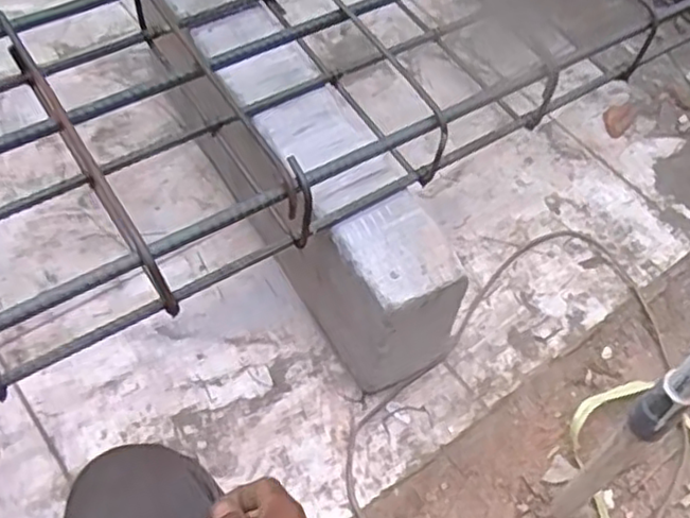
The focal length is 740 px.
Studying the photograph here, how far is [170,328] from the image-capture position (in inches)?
32.82

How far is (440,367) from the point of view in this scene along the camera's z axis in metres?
0.84

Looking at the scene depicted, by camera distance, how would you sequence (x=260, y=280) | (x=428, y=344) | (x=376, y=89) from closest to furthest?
(x=428, y=344) → (x=260, y=280) → (x=376, y=89)

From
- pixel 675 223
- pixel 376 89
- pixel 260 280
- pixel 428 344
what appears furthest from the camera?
pixel 376 89

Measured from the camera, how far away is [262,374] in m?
0.82

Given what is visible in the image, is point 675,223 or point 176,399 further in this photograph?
point 675,223

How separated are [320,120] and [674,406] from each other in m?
0.45

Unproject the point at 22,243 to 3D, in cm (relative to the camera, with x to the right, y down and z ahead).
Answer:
(-37.6, -1.8, 87.7)

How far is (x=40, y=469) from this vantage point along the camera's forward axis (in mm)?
745

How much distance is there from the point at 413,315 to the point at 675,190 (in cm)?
52.3

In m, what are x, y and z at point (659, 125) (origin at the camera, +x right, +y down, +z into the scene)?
(0.463, -0.195, 1.071)

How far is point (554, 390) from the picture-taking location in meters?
0.84

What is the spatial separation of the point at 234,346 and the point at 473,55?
60.2 centimetres

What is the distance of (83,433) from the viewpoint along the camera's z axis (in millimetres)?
771

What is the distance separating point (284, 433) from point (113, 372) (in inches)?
7.74

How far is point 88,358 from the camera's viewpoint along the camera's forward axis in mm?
805

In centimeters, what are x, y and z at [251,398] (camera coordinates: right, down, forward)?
(-10.1, 15.2, 80.6)

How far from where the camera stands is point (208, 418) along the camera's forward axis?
0.79 meters

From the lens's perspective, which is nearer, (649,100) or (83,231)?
(83,231)

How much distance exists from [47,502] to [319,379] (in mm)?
296

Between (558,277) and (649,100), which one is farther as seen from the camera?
(649,100)

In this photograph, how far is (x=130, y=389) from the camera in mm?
799

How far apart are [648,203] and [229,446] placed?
2.084 ft
